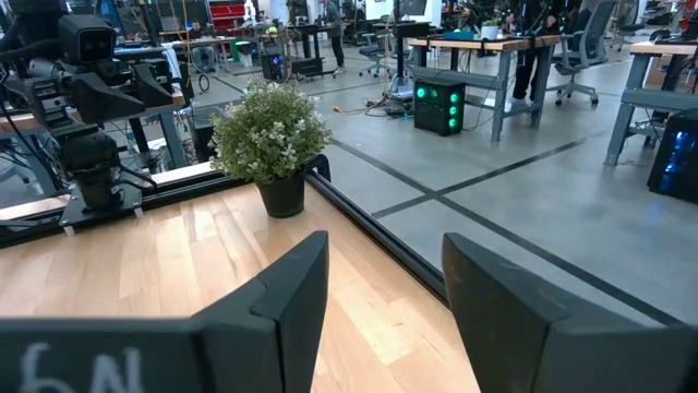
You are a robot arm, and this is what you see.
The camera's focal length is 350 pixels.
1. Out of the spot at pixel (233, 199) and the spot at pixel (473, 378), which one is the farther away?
Of the spot at pixel (233, 199) and the spot at pixel (473, 378), the one farther from the camera is the spot at pixel (233, 199).
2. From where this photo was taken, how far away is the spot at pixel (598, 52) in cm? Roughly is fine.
The distance between the lens and the spot at pixel (598, 52) is 371 centimetres.
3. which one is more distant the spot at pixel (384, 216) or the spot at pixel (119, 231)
Of the two, the spot at pixel (384, 216) and the spot at pixel (119, 231), the farther is the spot at pixel (384, 216).
